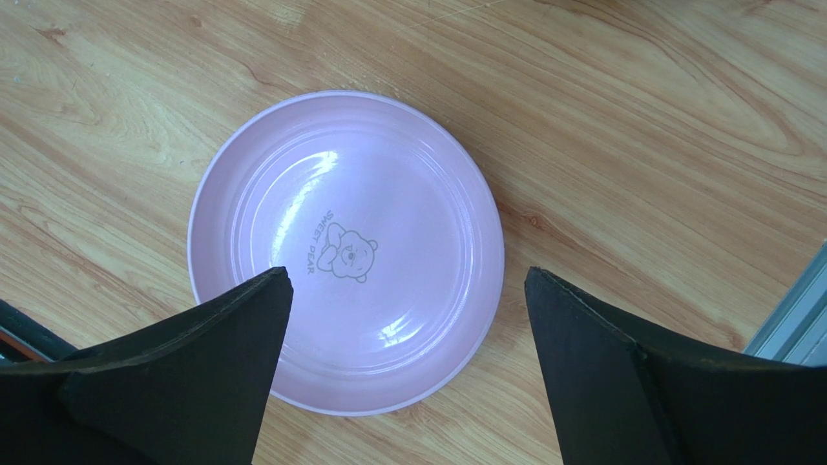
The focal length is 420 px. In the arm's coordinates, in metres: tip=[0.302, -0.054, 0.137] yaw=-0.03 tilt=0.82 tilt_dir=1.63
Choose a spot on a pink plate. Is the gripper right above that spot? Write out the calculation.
Pink plate: pixel (343, 196)
Spot straight below the gripper: (426, 246)
Gap right in the picture: about -0.053 m
Gap up in the picture: about 0.033 m
Picture right, in the arm's axes = (cos(yaw), sin(yaw)) = (cos(-0.03), sin(-0.03)) = (1.000, -0.030)
Picture up, in the arm's axes = (-sin(yaw), cos(yaw)) = (0.030, 1.000)
Move = gap right * picture right + gap up * picture up = -0.053 * (1.000, -0.030) + 0.033 * (0.030, 1.000) = (-0.052, 0.035) m
New position = tip + move = (0.302, -0.054) + (-0.052, 0.035) = (0.250, -0.019) m
Distance to move = sqrt((-0.052)^2 + 0.035^2) = 0.063 m
Lined up (within 0.02 m)? 0.063 >= 0.02, so no
